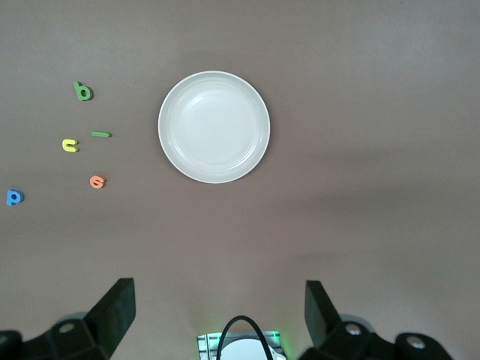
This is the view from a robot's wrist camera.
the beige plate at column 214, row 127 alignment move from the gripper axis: left 1.4 in, up 4.5 in
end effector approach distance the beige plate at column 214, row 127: 15.3 in
